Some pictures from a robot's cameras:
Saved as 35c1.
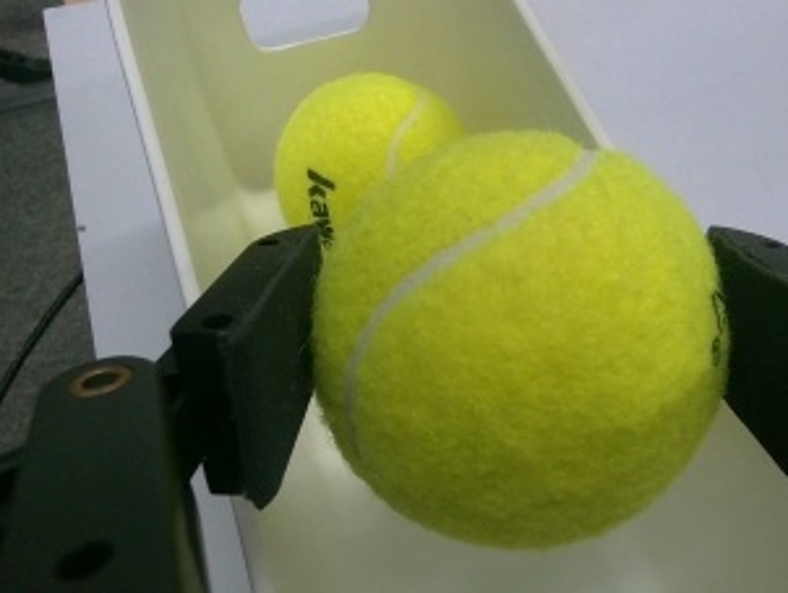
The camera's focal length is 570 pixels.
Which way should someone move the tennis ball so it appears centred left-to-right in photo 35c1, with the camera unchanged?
Left.

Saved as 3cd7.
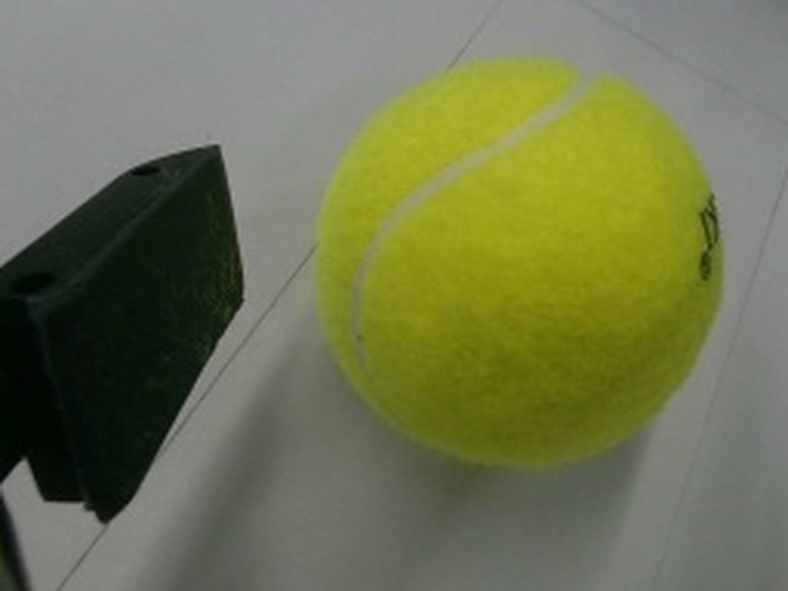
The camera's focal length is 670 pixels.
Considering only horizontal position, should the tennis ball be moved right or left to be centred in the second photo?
Left.

